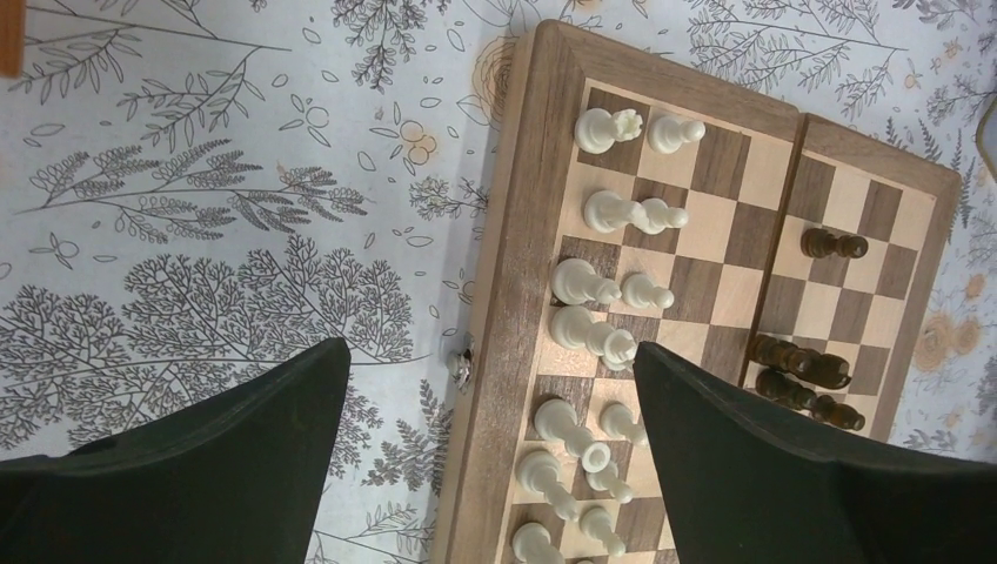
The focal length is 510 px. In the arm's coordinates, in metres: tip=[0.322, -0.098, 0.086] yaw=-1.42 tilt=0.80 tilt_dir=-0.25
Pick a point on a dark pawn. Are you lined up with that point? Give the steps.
Dark pawn: pixel (822, 246)
Spot straight below the gripper: (427, 305)
Offset right in the picture ≈ 0.197 m
Offset up in the picture ≈ 0.024 m
Picture right, in the arm's axes = (cos(yaw), sin(yaw)) = (cos(-1.42), sin(-1.42)) = (0.150, -0.989)
Picture up, in the arm's axes = (-sin(yaw), cos(yaw)) = (0.989, 0.150)
Move = offset right × picture right + offset up × picture up = 0.197 × (0.150, -0.989) + 0.024 × (0.989, 0.150) = (0.053, -0.191) m
New position = tip + move = (0.322, -0.098) + (0.053, -0.191) = (0.375, -0.289) m
Length of the move = √(0.053² + (-0.191)²) = 0.198 m
Lined up (within 0.02 m)? 0.198 ≥ 0.02, so no
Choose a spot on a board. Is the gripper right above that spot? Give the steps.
Board: pixel (728, 176)
Spot straight below the gripper: (427, 305)
Offset right in the picture ≈ 0.139 m
Offset up in the picture ≈ 0.057 m
Picture right, in the arm's axes = (cos(yaw), sin(yaw)) = (cos(-1.42), sin(-1.42)) = (0.150, -0.989)
Picture up, in the arm's axes = (-sin(yaw), cos(yaw)) = (0.989, 0.150)
Move = offset right × picture right + offset up × picture up = 0.139 × (0.150, -0.989) + 0.057 × (0.989, 0.150) = (0.077, -0.129) m
New position = tip + move = (0.322, -0.098) + (0.077, -0.129) = (0.399, -0.227) m
Length of the move = √(0.077² + (-0.129)²) = 0.150 m
Lined up (within 0.02 m)? 0.150 ≥ 0.02, so no
